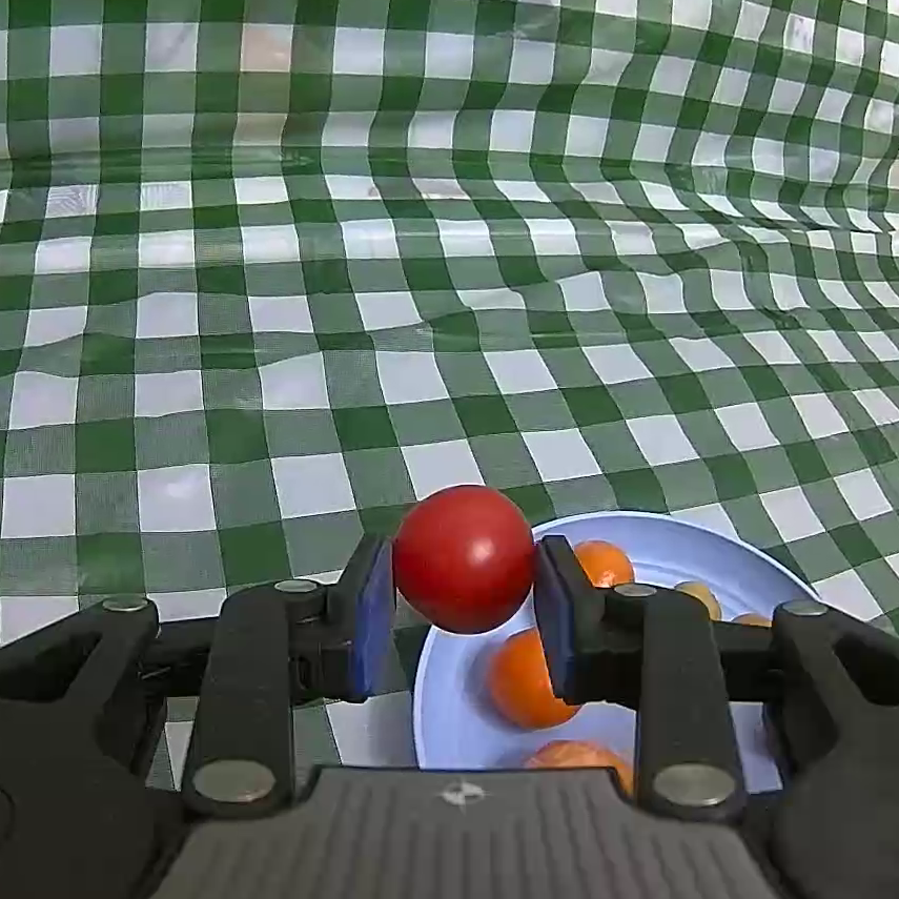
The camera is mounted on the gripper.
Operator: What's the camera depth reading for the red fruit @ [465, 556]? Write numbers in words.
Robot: Six inches.
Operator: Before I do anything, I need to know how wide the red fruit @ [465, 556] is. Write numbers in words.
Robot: One inch.
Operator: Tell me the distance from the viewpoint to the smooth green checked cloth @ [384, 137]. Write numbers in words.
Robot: Twenty-one inches.
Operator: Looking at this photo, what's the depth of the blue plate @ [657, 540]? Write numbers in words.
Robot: Thirteen inches.
